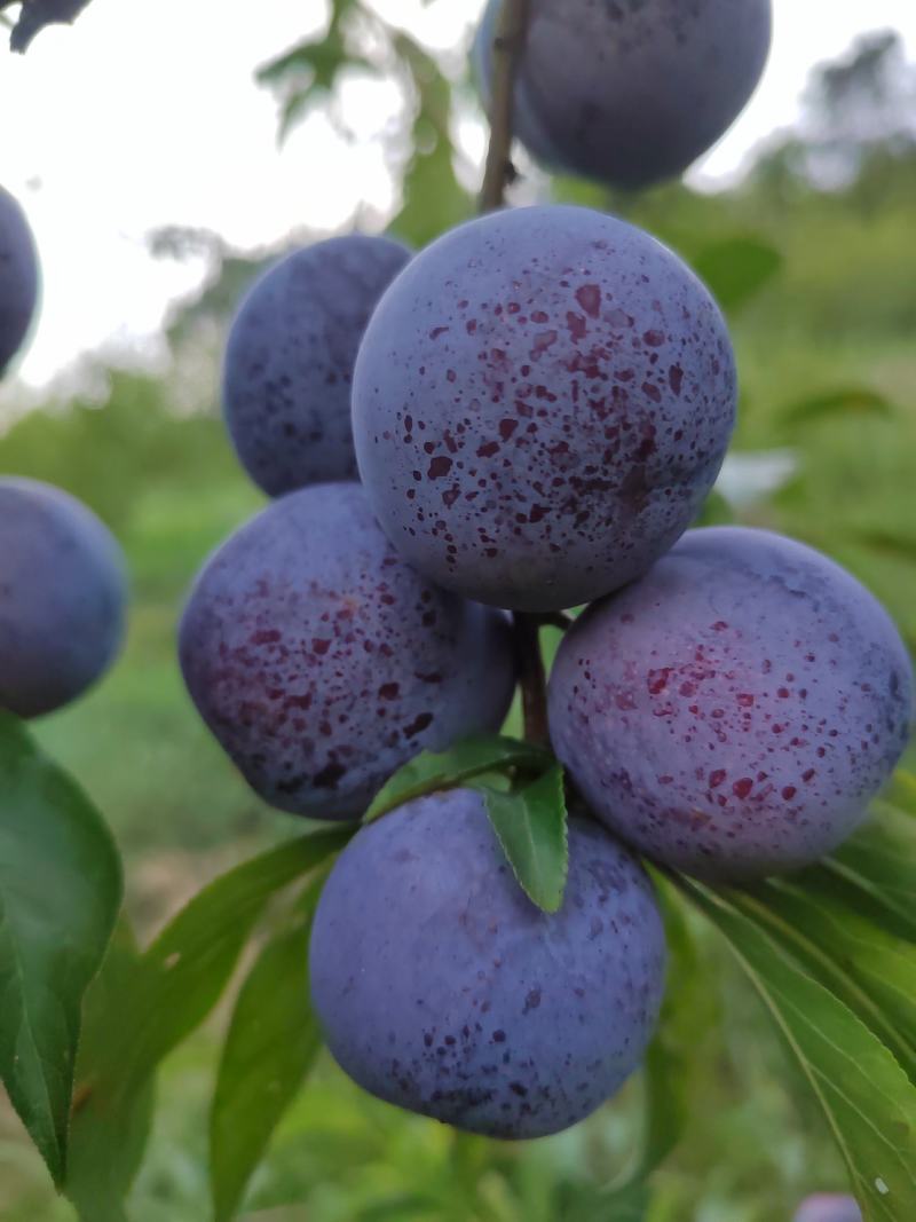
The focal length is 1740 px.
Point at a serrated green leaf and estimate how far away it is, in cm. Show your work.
Location: (456, 769)
Edge pixels: (365, 813), (542, 747)
Size in the image = √((542 - 365)² + (813 - 747)²) = 189 px
Real size ≈ 2.6 cm
Distance = focal length × real size / size in the image = 1740 × 2.6 / 189 = 23.9 cm
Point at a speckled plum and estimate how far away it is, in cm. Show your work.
Location: (544, 404)
Edge pixels: (467, 596), (617, 221)
Size in the image = √((617 - 467)² + (596 - 221)²) = 404 px
Real size ≈ 5.1 cm
Distance = focal length × real size / size in the image = 1740 × 5.1 / 404 = 22.0 cm
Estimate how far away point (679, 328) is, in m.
0.22
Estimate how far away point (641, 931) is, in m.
0.23
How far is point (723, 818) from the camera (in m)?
0.23
